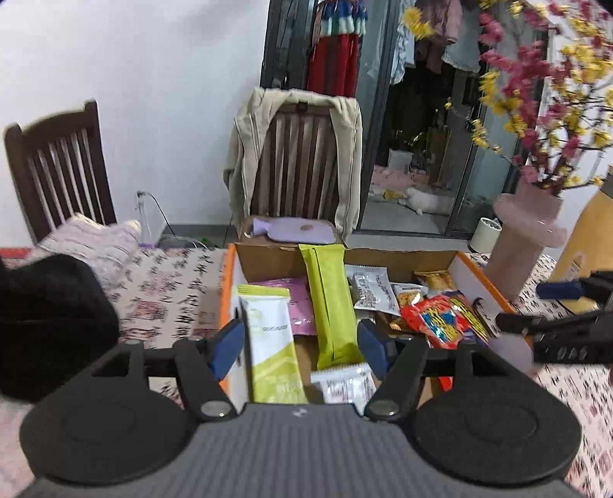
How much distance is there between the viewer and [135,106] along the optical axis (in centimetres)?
103.3

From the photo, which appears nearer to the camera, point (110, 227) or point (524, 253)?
point (524, 253)

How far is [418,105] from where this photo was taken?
310.7cm

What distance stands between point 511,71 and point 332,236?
0.854 m

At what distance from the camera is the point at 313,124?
1059 millimetres

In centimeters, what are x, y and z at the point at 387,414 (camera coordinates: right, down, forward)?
(1.9, 3.8, 5.6)

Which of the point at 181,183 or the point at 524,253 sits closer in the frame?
the point at 524,253

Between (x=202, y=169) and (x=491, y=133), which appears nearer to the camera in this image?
(x=202, y=169)

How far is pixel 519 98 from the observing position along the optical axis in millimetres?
257

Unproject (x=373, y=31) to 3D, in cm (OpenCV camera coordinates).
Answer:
(44.7, -144.1, 147.4)

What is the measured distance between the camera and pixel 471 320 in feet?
0.999

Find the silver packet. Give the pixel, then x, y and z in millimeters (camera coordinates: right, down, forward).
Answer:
(343,384), at (33, 121, 238)

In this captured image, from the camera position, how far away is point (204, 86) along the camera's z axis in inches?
51.19

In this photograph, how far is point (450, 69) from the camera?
8.623ft

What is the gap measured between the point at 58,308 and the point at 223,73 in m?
1.497

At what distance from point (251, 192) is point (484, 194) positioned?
2.090 meters

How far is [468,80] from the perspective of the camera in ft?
8.490

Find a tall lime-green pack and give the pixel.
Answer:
[329,303]

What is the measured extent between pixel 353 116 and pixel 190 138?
2.997 ft
